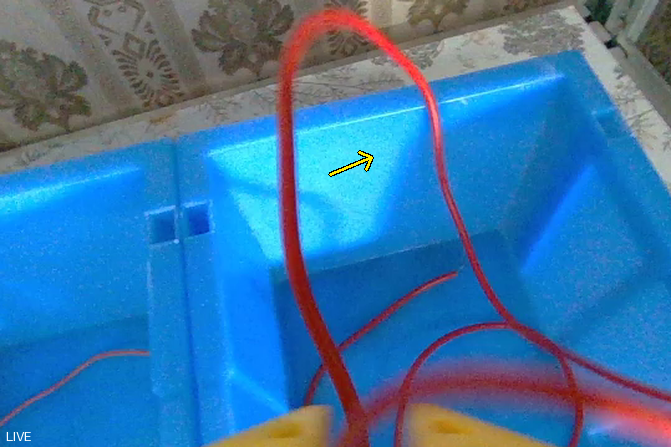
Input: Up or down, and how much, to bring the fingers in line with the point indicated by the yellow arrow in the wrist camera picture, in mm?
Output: Looks like 23 mm up.
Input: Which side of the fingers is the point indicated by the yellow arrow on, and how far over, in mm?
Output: For the point indicated by the yellow arrow: 3 mm to the right.
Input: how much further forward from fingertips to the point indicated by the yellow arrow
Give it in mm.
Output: 114 mm from the fingertips.
